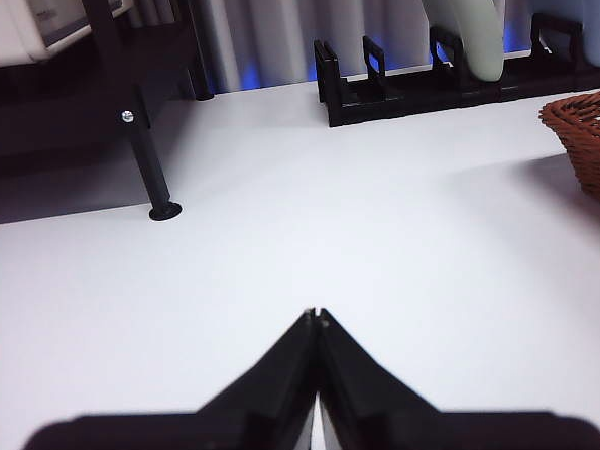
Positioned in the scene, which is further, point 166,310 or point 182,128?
point 182,128

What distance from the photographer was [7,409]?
25.4 cm

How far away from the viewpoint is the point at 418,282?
0.301 m

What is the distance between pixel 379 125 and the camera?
0.553 metres

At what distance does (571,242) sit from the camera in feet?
1.034

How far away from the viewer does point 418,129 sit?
0.525m

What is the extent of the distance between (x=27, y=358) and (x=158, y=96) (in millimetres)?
251

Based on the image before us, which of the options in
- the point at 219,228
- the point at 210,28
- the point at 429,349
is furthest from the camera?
the point at 210,28

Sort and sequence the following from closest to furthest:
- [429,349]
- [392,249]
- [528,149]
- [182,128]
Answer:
[429,349] < [392,249] < [528,149] < [182,128]

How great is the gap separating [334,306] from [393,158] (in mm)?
228

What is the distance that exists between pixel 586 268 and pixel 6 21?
0.435 m

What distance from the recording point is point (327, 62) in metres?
0.543

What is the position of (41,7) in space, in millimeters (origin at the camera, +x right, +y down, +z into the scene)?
(-201, -170, 367)

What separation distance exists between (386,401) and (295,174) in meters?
0.397

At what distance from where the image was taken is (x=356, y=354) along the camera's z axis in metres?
0.099

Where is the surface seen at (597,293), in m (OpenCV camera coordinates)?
(0.179, 0.041, 0.271)

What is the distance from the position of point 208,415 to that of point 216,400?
0.026 metres

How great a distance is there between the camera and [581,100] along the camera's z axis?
0.367 meters

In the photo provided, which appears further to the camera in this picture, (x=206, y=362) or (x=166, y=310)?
(x=166, y=310)

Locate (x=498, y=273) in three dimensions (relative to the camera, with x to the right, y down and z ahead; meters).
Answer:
(0.131, 0.032, 0.298)

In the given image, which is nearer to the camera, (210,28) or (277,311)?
(277,311)

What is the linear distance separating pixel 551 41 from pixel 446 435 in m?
0.704

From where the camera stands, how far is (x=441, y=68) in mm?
627
